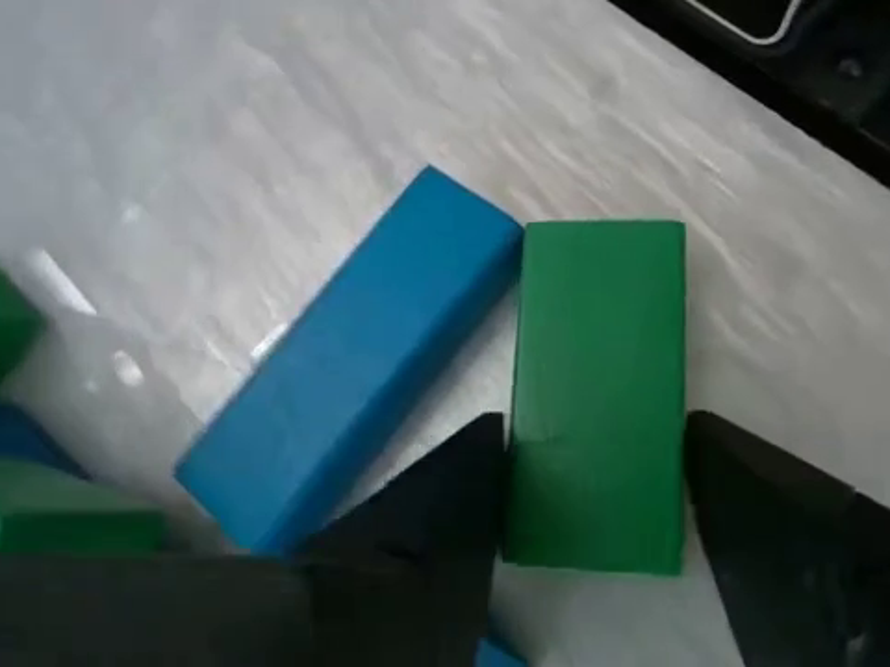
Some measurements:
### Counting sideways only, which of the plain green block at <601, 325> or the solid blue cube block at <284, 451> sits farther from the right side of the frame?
the solid blue cube block

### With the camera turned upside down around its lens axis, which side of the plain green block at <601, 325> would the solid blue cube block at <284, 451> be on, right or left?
right

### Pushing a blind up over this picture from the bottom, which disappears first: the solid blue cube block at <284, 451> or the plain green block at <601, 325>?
the solid blue cube block

